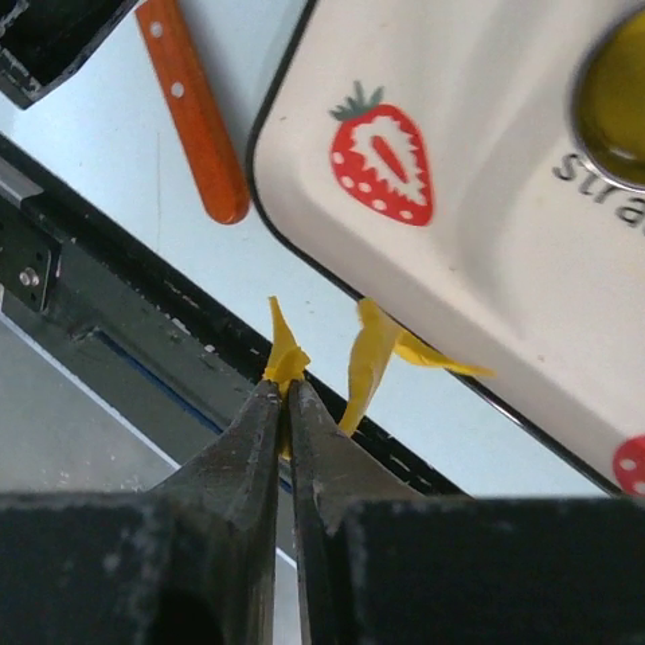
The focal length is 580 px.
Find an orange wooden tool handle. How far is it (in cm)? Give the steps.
Location: (212, 160)
Edge pixels: (173, 118), (215, 103)
Size in pixels = √((215 − 173)² + (118 − 103)²) = 45 px
True size ≈ 2.3 cm
Distance = focal length × true size / size in pixels = 580 × 2.3 / 45 = 29.6 cm
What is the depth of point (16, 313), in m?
0.47
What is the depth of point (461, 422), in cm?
30.9
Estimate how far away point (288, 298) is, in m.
0.33
